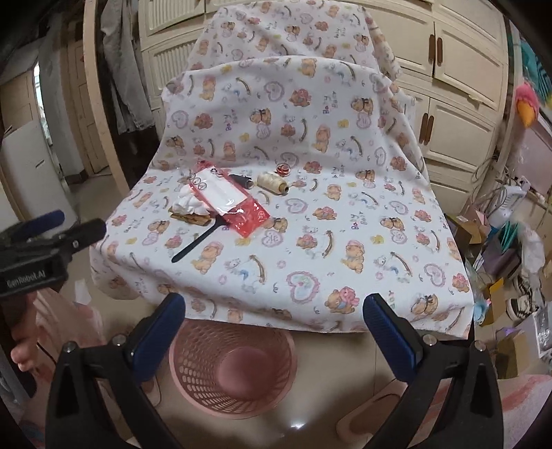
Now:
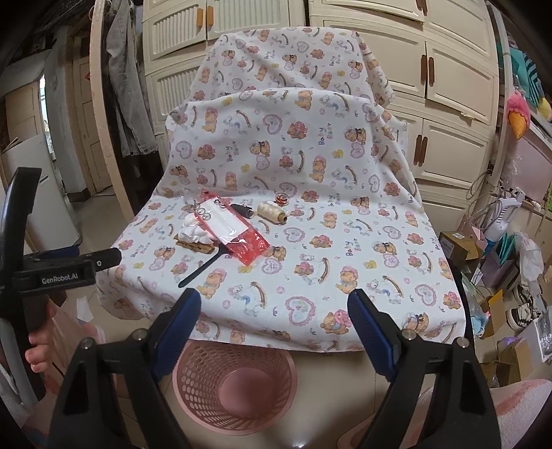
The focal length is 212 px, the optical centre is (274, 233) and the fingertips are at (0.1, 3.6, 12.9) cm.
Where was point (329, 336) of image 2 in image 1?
[333, 316]
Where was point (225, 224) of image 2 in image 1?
[222, 194]
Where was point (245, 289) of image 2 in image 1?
[243, 263]
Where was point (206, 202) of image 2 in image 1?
[202, 172]
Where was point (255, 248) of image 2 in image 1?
[254, 219]
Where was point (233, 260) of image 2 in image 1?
[231, 232]
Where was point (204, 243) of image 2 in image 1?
[199, 214]
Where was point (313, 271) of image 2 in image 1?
[316, 244]
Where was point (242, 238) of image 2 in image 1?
[241, 208]
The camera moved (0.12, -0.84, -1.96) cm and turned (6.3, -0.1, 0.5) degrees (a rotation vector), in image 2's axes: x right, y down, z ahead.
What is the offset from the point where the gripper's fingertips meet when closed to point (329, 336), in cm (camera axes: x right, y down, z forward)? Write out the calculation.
Match in image 1: (333, 316)
Lens distortion: too large to triangulate
Estimated depth: about 20.5 cm
Right of the camera: about 6.0 cm
Down from the camera: about 11.3 cm
From the fingertips = (right, down, depth) - fingertips = (6.0, 11.3, 20.5) - (0.1, 3.6, 12.9) = (5.9, 7.7, 7.6) cm
Between the fingers? no
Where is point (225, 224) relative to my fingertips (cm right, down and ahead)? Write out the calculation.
Match in image 1: (222, 194)
Lens distortion: small
Corrected for the turn = (222, 194) rotated by (-6.3, 0.1, -0.5) degrees = (223, 218)
Disparity in y = 218 - 224 = -6 px, too small to triangulate
Estimated depth: about 28.7 cm
Right of the camera = (x - centre x) * depth / focal length = (225 - 274) * 28.7 / 212 = -6.6 cm
Down from the camera = (y - centre y) * depth / focal length = (224 - 233) * 28.7 / 212 = -1.2 cm
From the fingertips = (right, down, depth) - fingertips = (-6.6, -1.2, 28.7) - (0.1, 3.6, 12.9) = (-6.7, -4.8, 15.8) cm
Between the fingers? no
